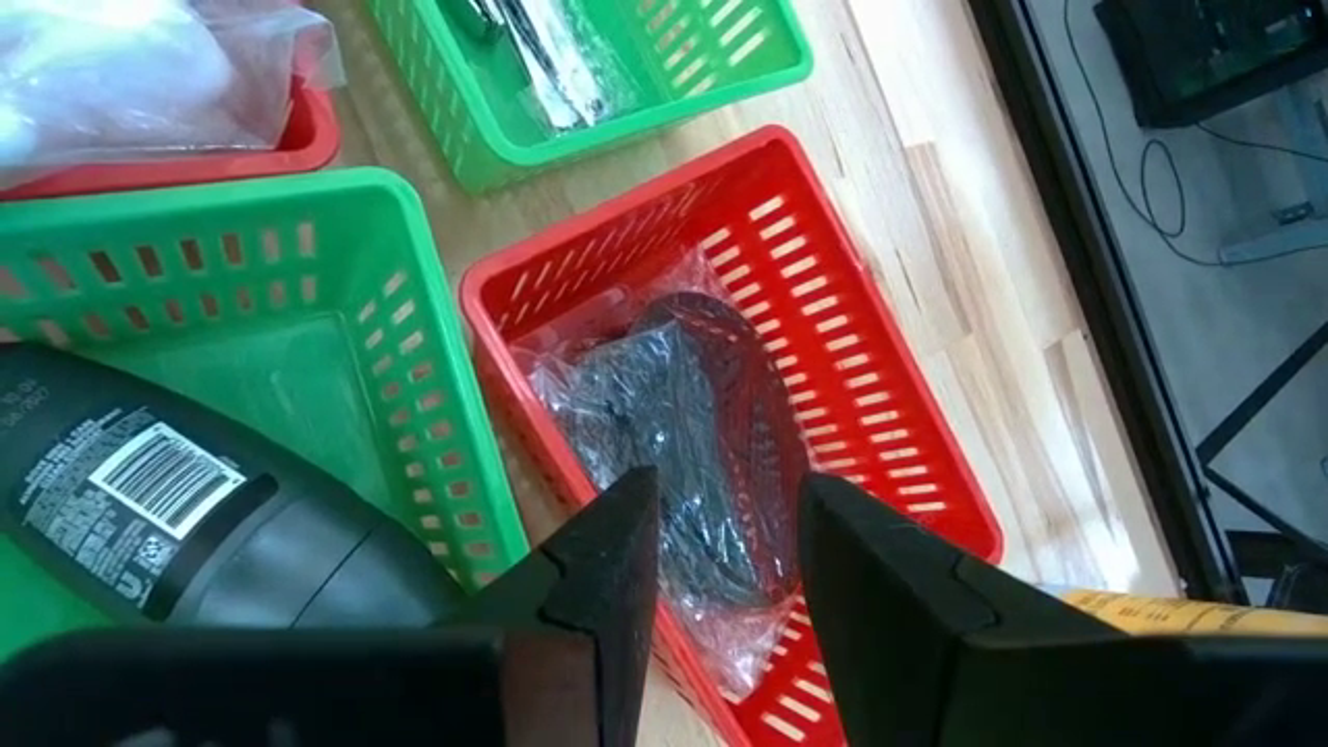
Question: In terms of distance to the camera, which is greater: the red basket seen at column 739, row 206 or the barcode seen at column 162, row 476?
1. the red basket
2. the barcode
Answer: 1.

